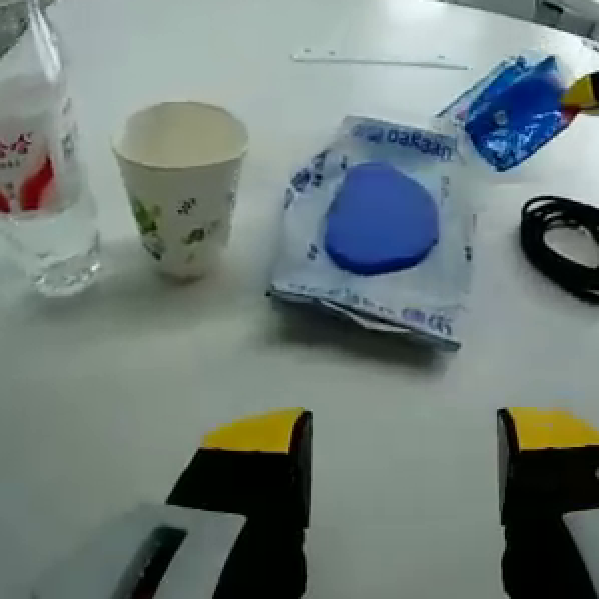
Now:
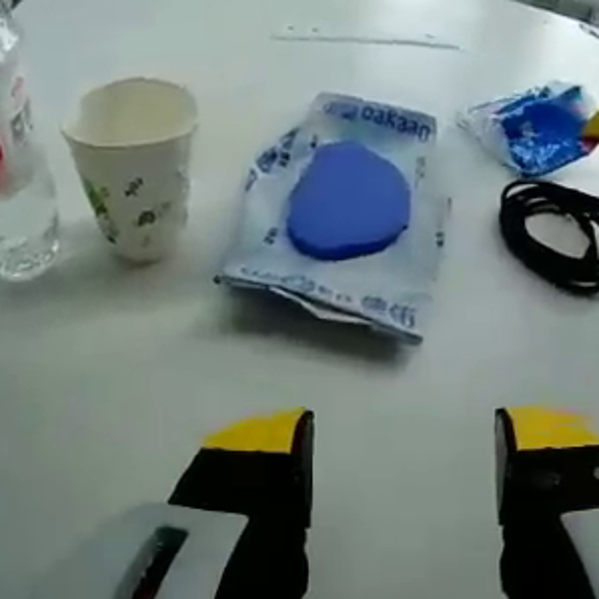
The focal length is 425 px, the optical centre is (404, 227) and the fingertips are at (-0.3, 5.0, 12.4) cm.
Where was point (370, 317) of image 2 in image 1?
[412, 327]
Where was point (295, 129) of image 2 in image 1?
[325, 151]
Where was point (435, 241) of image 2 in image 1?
[464, 255]
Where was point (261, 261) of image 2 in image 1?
[305, 276]
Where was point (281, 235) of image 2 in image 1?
[321, 251]
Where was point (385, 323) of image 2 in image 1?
[426, 332]
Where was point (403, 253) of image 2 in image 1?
[435, 267]
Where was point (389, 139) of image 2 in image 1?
[414, 160]
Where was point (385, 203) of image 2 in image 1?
[415, 220]
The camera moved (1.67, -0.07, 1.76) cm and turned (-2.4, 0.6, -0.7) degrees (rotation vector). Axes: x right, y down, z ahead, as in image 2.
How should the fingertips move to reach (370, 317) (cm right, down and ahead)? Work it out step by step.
Match in image 1: (412, 327)
Lens distortion: small
Corrected for the turn = (412, 327) rotated by (2.4, -0.6, 0.7) degrees = (406, 308)
Disparity in x = 406 - 370 = 36 px
Pixels from centre = 406 - 404 = 2 px
Depth = (focal length * move right - pixels from centre * move ahead) / disparity = (425 * 1.67 - 2 * 1.76) / 36 = (709.75 - 3.52) / 36 = 706.23 / 36 = 19.6 cm
Right of the camera ≈ -1.6 cm
Down from the camera ≈ 4.3 cm
Offset = (right, down, depth) - fingertips = (-1.6, 4.3, 19.6) - (-0.3, 5.0, 12.4) = (-1.3, -0.7, 7.2) cm
If I closed now, would that point be between the fingertips? no
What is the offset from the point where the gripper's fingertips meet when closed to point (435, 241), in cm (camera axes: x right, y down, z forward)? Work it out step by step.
Match in image 1: (464, 255)
Lens distortion: small
Corrected for the turn = (464, 255) rotated by (2.4, -0.6, 0.7) degrees = (459, 238)
Disparity in x = 459 - 435 = 24 px
Pixels from centre = 459 - 404 = 55 px
Depth = (focal length * move right - pixels from centre * move ahead) / disparity = (425 * 1.67 - 55 * 1.76) / 24 = (709.75 - 96.8) / 24 = 612.95 / 24 = 25.5 cm
Right of the camera = (x - centre x) * depth / focal length = (435 - 404) * 25.5 / 425 = 1.9 cm
Down from the camera = (y - centre y) * depth / focal length = (241 - 227) * 25.5 / 425 = 0.8 cm
Offset = (right, down, depth) - fingertips = (1.9, 0.8, 25.5) - (-0.3, 5.0, 12.4) = (2.2, -4.2, 13.1) cm
If I closed now, would that point be between the fingertips? no
